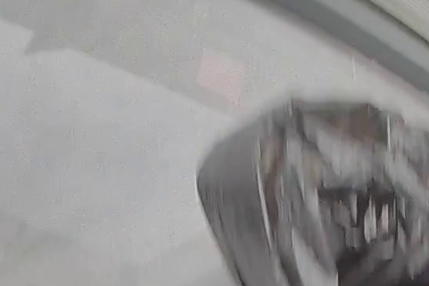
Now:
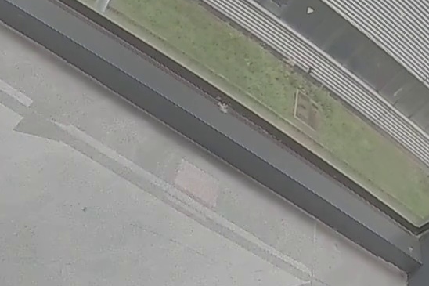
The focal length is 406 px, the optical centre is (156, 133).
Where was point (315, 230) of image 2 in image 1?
[354, 63]
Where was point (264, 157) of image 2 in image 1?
out of view
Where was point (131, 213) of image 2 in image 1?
[150, 43]
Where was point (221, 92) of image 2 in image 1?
out of view
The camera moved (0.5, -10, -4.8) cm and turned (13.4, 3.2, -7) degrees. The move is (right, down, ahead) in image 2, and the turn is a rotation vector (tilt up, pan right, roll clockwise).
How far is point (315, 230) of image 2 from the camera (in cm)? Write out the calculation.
Match in image 1: (354, 63)
Lens distortion: too large to triangulate
Depth ≈ 66.9 cm
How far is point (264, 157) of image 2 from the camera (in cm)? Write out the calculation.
Match in image 1: out of view, so can't triangulate
Depth ≈ 65.0 cm
